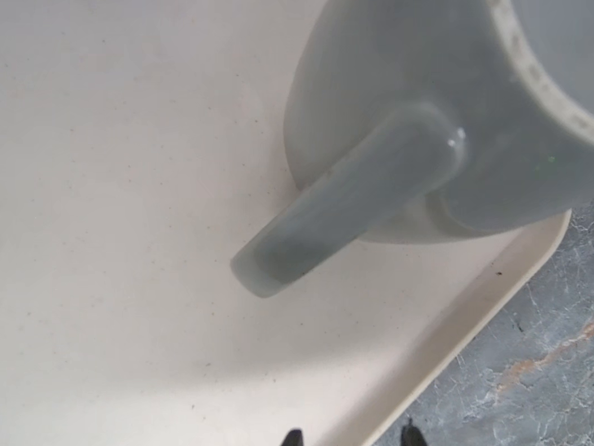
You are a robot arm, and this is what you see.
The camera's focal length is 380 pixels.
Estimate the distance between the camera and point (205, 143). A rough figure will do. Spell it out.
fourteen centimetres
Which is closer: point (318, 436), point (401, 138)?
point (401, 138)
Give the depth of point (476, 355) relative to the camera. A rough figure will do. Spell it out.
sixteen centimetres
Depth to point (115, 432), please. A rough figure will do. Spell it out.
thirteen centimetres
I need to know: is point (189, 229) over 5.9 centimetres from the camera?
yes
If I'm looking through this camera, how far away is point (117, 126)? A rough figure will do. Spell it out.
fourteen centimetres
